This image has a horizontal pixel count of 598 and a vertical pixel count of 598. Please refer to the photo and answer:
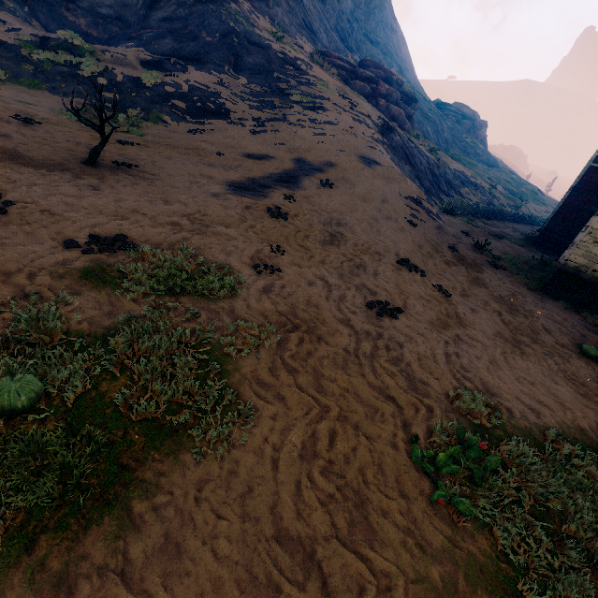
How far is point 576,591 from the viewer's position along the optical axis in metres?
2.30

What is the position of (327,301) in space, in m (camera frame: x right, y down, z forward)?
(0.48, 0.05, 5.16)

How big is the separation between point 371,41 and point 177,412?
74284 millimetres

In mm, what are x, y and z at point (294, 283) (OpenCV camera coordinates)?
(-85, -288, 5407)

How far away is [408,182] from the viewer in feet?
49.4

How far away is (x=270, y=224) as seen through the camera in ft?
25.3

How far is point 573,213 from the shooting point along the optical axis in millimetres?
17674

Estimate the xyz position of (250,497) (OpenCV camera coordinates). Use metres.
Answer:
(-0.37, 1.50, 2.27)

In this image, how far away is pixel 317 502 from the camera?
7.77 feet

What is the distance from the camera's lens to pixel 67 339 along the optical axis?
297 centimetres

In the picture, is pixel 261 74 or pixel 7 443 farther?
pixel 261 74

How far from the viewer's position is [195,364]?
3116mm

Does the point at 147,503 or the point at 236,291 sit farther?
the point at 236,291

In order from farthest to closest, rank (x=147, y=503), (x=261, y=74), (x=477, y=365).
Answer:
(x=261, y=74), (x=477, y=365), (x=147, y=503)

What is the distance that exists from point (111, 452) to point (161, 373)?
83 cm

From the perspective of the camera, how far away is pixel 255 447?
2.60 meters

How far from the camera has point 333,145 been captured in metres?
14.9

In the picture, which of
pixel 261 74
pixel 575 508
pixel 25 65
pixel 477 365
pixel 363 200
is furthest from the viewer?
pixel 261 74

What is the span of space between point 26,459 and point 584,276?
13117 millimetres

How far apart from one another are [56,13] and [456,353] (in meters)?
28.0

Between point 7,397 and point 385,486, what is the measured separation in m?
3.06

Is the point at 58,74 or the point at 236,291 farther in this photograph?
the point at 58,74

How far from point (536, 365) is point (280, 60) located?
23.2 metres
